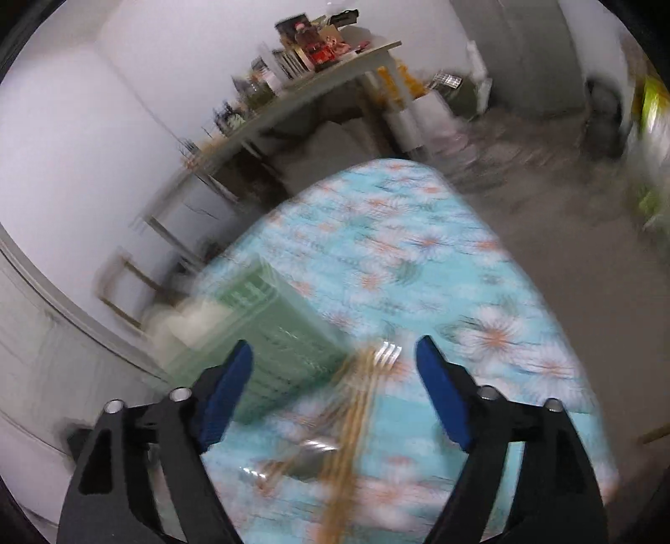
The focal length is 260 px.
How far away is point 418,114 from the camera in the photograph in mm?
629

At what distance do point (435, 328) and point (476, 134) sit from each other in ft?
5.269

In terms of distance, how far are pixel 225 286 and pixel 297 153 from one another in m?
1.234

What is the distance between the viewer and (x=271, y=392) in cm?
27.1

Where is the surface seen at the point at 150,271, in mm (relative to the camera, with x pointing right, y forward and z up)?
(-1157, 1351, 33)

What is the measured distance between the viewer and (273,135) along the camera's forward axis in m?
1.530

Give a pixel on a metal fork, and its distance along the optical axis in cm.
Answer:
(387, 350), 26.3 cm

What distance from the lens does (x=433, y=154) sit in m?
0.731

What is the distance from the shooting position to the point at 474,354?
208mm

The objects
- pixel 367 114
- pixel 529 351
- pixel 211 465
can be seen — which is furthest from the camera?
pixel 367 114

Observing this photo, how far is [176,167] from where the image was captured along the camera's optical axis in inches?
69.40

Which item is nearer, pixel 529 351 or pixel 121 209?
pixel 529 351

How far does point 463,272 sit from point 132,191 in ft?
6.415

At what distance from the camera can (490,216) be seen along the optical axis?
894 millimetres

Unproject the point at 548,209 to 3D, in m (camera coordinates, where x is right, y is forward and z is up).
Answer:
(0.877, 0.743, 0.274)

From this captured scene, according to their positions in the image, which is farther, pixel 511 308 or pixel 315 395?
pixel 315 395

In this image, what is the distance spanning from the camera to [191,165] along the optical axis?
0.726 meters

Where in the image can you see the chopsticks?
(356, 419)

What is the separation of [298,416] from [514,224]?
0.994 m

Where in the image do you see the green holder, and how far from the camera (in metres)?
(268, 335), 0.218 metres
